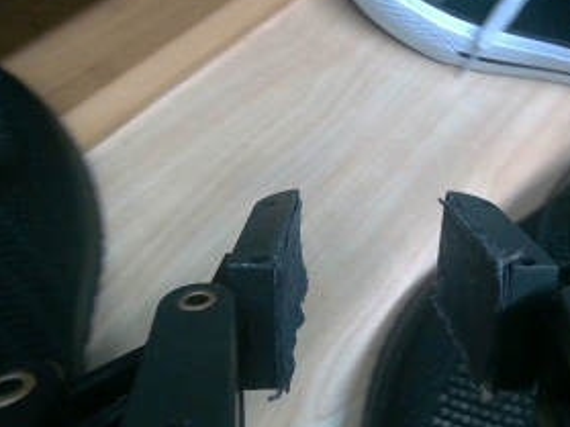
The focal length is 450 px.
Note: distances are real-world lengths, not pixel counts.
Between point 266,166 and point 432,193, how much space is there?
0.315ft

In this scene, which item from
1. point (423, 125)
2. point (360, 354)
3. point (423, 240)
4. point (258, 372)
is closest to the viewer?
point (258, 372)

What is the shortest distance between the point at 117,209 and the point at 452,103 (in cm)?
20.8

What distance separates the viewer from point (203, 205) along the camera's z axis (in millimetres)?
245

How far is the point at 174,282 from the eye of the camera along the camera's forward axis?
229 mm

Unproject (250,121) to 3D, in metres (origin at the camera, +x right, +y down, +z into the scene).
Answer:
(-0.020, -0.054, 0.266)

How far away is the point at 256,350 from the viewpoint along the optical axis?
0.268ft

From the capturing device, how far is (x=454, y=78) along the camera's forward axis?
280mm

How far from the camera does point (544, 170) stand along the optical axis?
0.254m

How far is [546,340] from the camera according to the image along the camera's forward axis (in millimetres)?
72

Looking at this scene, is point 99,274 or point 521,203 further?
point 521,203

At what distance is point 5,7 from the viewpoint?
0.955 ft

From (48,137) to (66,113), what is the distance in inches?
2.05

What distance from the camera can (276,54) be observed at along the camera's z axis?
28.5 cm

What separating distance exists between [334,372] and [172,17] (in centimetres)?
23.6

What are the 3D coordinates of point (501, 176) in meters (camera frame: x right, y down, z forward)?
(0.129, -0.022, 0.252)

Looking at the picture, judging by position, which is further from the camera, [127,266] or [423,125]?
[423,125]

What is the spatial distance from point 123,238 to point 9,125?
0.233 ft

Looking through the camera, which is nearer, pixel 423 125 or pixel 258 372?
pixel 258 372

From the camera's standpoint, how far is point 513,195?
0.248 metres

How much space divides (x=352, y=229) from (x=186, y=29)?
165 mm

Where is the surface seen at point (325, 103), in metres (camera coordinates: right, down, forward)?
(0.026, -0.068, 0.272)

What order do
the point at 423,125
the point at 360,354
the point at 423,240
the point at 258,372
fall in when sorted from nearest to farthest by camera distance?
the point at 258,372
the point at 360,354
the point at 423,240
the point at 423,125
